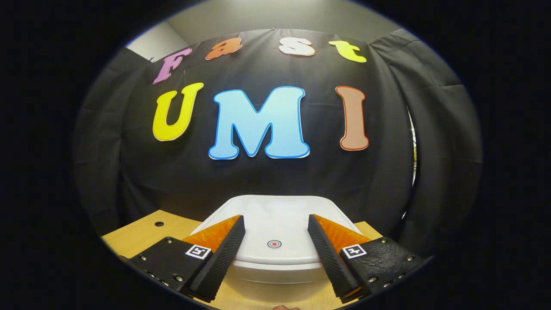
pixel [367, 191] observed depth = 509 millimeters.
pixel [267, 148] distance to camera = 441 millimeters.
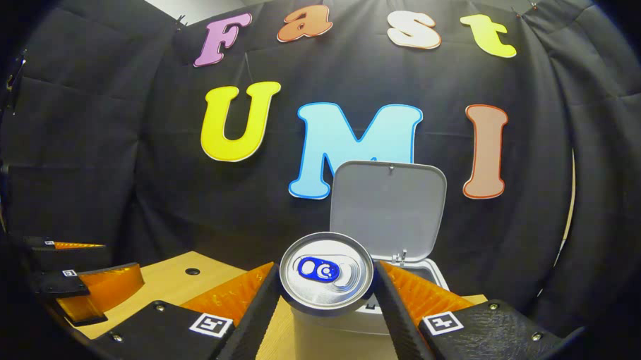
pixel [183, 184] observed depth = 738 millimeters.
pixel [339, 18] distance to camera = 609 millimeters.
